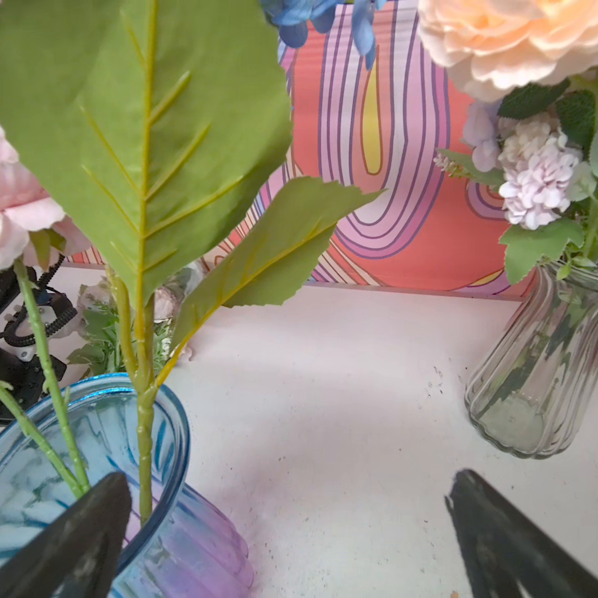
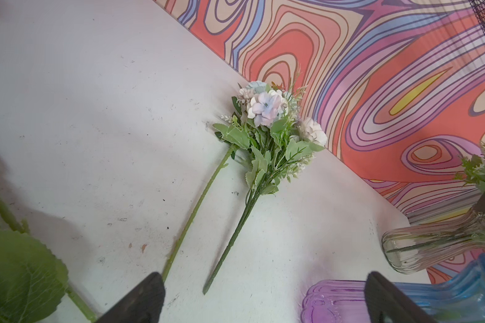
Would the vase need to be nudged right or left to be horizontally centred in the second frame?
left

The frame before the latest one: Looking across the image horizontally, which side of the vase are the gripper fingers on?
left

